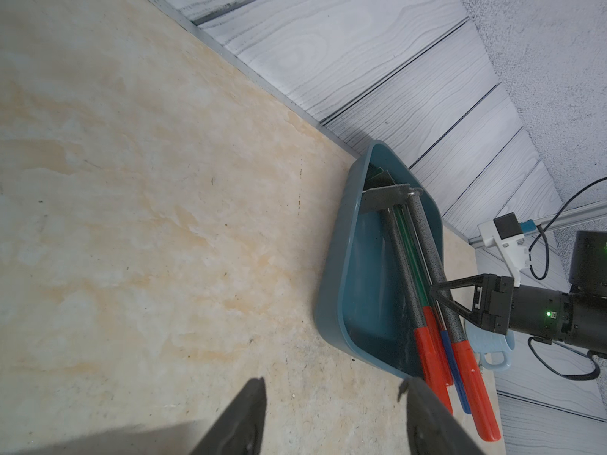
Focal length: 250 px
the red grip seen at (482, 413) up/down offset (gripper frame): down: 24.3 cm
the red grip seen at (482, 413) distance to camera: 32.7 cm
the red grip seen at (482, 413) lateral side vs the fingertips: right
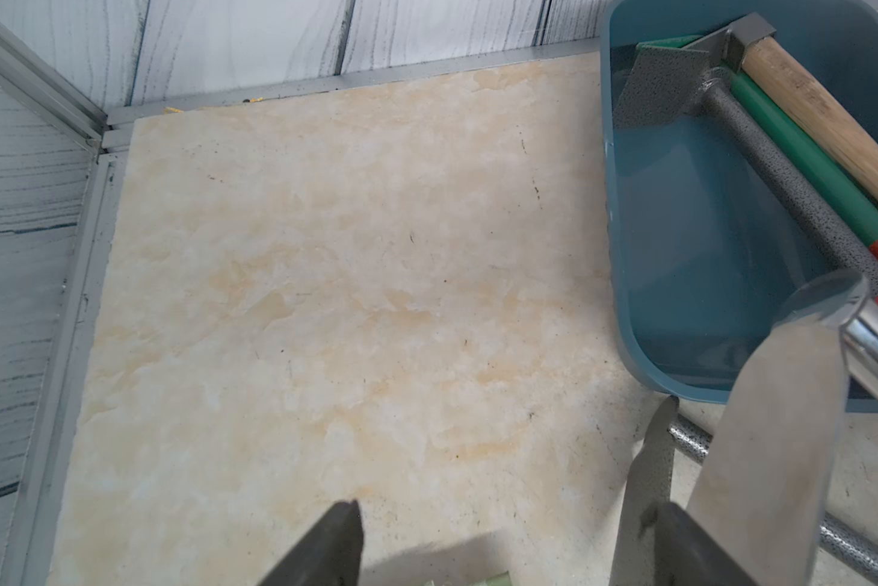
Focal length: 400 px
the speckled grey shaft seen at (793, 190) up/down offset (gripper frame): up: 1.4 cm
the teal storage box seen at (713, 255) distance to camera: 34.9 cm
the speckled grey shaft seen at (793, 190) lateral side vs the fingertips: right
